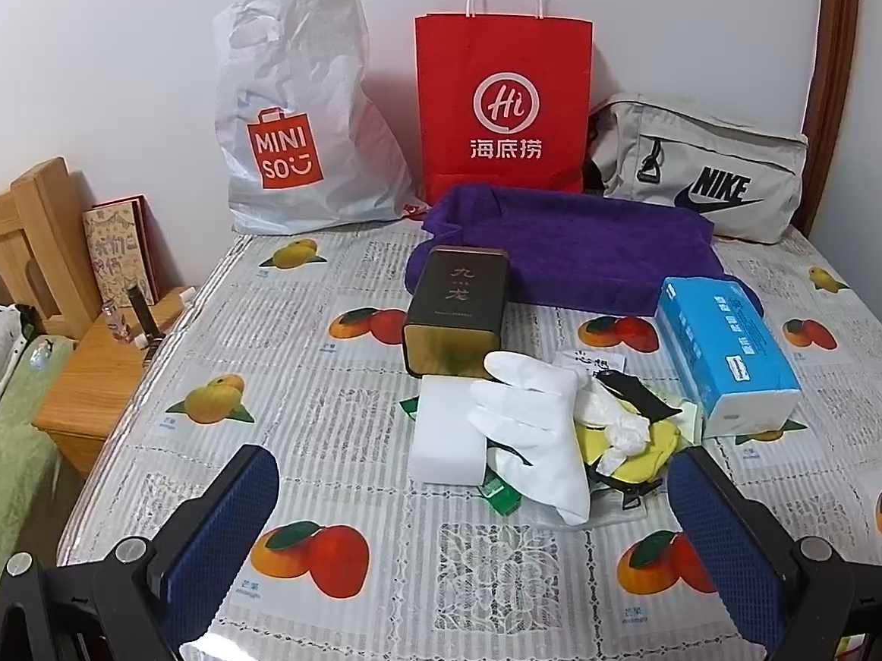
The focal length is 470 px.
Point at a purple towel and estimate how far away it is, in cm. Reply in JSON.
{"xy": [581, 253], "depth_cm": 55.6}
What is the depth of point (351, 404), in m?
0.38
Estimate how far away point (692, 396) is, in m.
0.37
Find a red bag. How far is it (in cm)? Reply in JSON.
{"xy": [505, 85], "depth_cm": 54.3}
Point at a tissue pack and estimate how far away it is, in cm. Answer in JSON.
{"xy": [729, 359], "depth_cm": 33.6}
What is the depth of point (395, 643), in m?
0.23
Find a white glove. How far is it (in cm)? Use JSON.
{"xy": [526, 413], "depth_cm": 29.0}
